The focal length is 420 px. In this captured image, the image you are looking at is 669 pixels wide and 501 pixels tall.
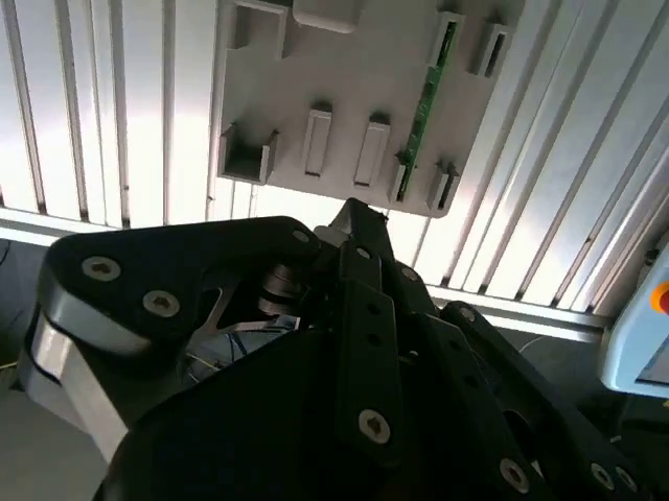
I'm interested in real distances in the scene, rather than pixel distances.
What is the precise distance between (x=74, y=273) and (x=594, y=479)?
10.4cm

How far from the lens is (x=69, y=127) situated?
0.351m

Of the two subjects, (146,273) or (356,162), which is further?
(356,162)

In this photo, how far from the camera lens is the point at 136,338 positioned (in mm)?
68

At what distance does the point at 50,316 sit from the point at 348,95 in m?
0.292

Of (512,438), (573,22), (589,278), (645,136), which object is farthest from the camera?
(589,278)

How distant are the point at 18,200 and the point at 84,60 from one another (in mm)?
157

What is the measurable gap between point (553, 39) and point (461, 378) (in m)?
0.321

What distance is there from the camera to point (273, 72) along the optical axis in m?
0.319

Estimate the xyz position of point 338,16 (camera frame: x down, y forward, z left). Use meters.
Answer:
(-0.101, 0.179, -0.002)

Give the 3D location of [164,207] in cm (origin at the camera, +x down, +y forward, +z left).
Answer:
(-3.8, 38.8, 15.8)

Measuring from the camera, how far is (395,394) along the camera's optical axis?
2.96 inches

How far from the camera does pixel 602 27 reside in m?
0.304

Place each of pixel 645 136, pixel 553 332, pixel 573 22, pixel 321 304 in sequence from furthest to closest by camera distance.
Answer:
pixel 553 332
pixel 645 136
pixel 573 22
pixel 321 304

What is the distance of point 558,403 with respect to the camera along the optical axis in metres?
0.098

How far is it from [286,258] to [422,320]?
1.51 inches

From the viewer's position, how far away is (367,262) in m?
0.122

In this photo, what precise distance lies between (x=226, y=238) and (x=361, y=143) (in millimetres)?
261

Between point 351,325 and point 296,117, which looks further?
point 296,117

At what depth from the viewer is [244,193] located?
1.238 feet

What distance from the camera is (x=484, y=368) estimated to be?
0.110m

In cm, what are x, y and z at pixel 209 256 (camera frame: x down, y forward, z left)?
(0.2, 9.2, 2.8)
